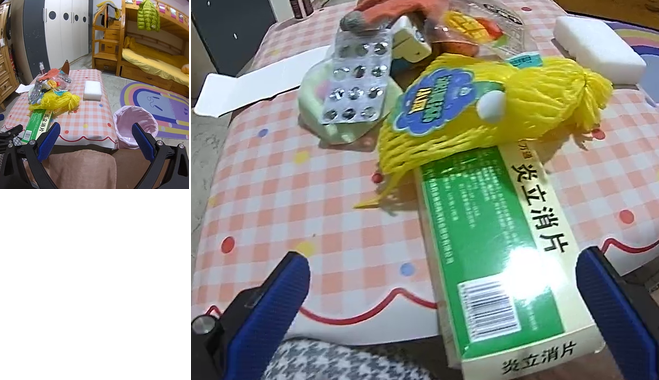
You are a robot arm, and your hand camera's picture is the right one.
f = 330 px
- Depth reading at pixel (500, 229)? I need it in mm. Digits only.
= 186
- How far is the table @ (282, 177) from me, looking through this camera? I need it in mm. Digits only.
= 262
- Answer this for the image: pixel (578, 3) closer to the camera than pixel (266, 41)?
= No
